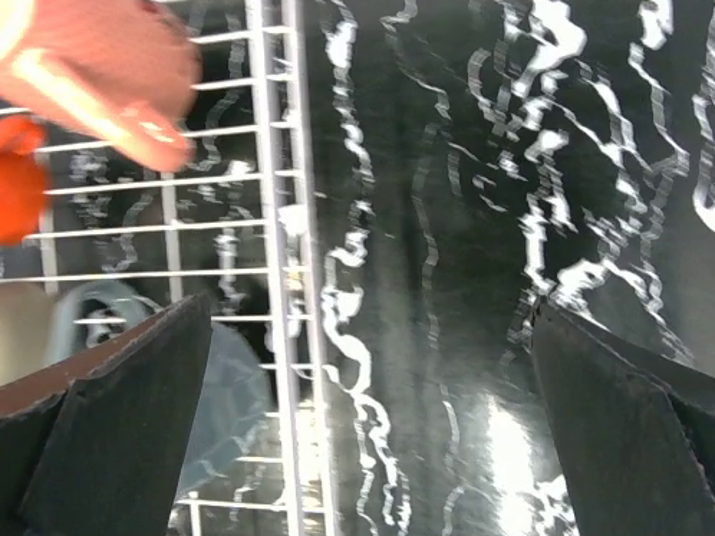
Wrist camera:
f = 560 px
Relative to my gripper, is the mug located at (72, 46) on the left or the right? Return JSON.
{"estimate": "left"}
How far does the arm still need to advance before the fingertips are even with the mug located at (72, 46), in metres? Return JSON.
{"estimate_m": 0.133}
